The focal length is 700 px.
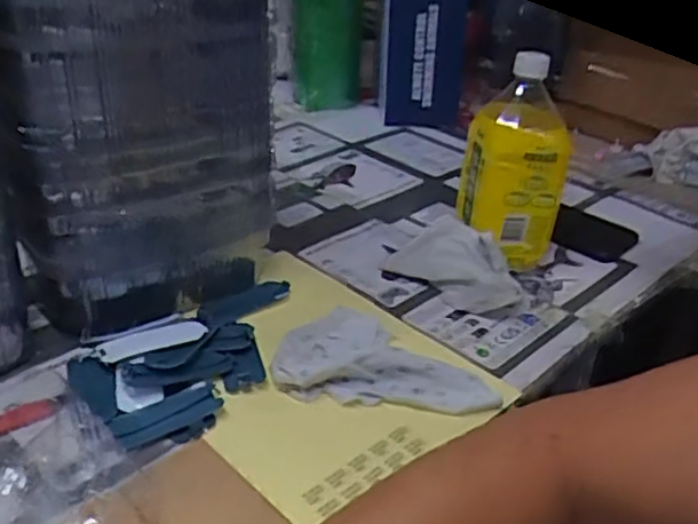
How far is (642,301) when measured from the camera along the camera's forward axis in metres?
0.67

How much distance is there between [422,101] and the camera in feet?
3.46

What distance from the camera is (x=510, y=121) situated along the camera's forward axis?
0.66 meters

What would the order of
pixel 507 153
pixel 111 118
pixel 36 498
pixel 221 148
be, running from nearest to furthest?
pixel 36 498, pixel 111 118, pixel 221 148, pixel 507 153

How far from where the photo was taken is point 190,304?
615mm

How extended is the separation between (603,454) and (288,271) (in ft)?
1.21

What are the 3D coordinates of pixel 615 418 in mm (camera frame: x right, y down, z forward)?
(138, 81, 364)

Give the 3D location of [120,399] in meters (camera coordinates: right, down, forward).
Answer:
(-0.164, 0.099, 0.505)

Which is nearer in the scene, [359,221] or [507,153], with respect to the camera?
[507,153]

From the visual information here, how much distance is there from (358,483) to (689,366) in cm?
21.4

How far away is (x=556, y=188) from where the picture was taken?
0.66m

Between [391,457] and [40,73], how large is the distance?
34.2cm

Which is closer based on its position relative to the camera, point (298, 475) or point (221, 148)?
point (298, 475)

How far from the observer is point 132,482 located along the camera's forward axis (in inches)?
17.44

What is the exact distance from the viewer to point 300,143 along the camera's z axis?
3.195 feet

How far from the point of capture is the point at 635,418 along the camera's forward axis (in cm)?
35.6

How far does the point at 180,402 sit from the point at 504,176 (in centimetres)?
34.7

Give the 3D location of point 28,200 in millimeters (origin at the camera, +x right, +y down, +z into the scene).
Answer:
(-225, -43, 490)

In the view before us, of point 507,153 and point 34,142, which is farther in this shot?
point 507,153

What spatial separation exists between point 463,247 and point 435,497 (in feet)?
1.12

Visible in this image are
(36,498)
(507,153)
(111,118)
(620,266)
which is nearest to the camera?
(36,498)

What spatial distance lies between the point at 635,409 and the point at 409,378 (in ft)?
0.67

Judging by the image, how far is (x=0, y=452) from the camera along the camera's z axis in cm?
46.2
